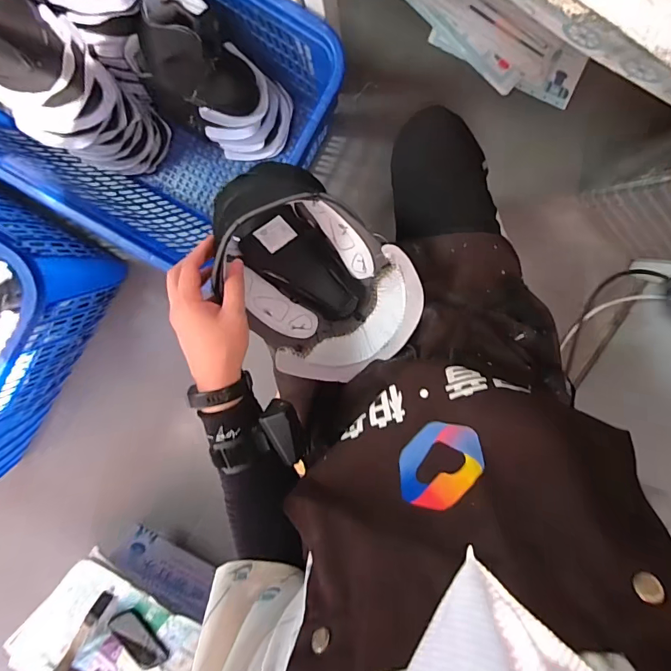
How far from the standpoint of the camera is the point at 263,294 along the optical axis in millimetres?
533

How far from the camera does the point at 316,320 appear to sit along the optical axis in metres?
0.55

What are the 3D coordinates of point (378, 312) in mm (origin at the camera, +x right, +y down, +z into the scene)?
(59, -33, 554)

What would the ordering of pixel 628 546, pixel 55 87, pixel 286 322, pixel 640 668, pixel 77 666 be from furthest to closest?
1. pixel 77 666
2. pixel 55 87
3. pixel 286 322
4. pixel 628 546
5. pixel 640 668

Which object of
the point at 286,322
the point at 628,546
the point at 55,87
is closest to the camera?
the point at 628,546

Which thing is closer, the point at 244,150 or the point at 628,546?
the point at 628,546

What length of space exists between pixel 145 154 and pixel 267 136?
31.8 centimetres

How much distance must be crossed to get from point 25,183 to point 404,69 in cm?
89.9

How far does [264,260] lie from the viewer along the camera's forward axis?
53.9 cm

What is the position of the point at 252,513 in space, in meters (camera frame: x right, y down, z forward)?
(-0.086, 0.187, 0.475)

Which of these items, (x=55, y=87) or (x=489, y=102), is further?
(x=489, y=102)

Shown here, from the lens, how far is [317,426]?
0.57m

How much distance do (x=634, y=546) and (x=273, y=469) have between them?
1.098 feet

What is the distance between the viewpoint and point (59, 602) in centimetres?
116.1

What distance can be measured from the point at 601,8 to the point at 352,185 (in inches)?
31.54

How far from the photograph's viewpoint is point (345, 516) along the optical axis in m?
0.34

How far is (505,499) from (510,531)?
0.03 metres

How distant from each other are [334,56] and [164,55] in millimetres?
346

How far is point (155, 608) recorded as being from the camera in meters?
1.16

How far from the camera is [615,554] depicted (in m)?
0.23

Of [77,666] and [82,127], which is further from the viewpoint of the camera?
[77,666]

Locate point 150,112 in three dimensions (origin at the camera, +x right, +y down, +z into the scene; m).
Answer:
(-0.460, -0.563, 1.037)

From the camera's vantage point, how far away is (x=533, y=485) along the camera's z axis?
28.6 cm
